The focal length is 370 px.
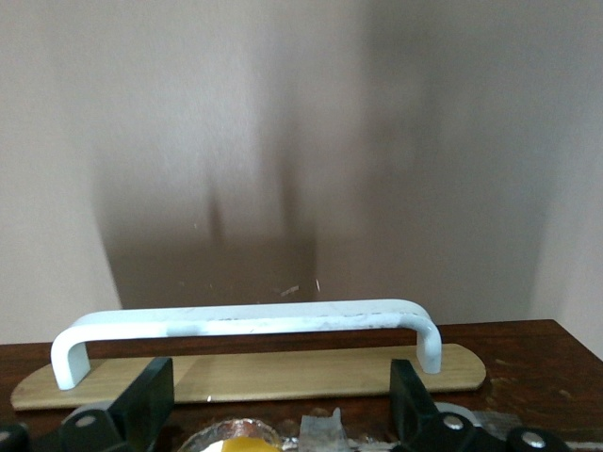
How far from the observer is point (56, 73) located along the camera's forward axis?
0.823 ft

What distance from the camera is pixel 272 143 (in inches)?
10.58

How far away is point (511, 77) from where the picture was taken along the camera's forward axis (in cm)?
25.3

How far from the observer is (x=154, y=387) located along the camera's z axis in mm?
133

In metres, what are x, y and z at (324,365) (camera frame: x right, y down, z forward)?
(0.010, 0.066, 0.177)

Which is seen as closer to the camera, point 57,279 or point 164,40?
point 164,40

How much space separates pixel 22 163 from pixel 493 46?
35.1cm

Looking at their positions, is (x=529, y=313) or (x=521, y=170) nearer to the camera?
(x=521, y=170)

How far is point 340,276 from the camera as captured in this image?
1.013 feet

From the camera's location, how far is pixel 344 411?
156mm

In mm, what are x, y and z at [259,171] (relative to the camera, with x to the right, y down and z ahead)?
(-34, -44, 276)

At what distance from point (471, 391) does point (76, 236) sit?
301 millimetres

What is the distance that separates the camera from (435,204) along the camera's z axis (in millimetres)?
286

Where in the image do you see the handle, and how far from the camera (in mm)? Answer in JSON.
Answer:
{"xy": [246, 321], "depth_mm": 158}

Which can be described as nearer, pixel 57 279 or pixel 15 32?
pixel 15 32

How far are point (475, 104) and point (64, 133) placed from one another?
299 mm

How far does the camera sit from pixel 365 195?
28.3 centimetres

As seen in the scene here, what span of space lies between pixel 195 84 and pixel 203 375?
0.627 ft
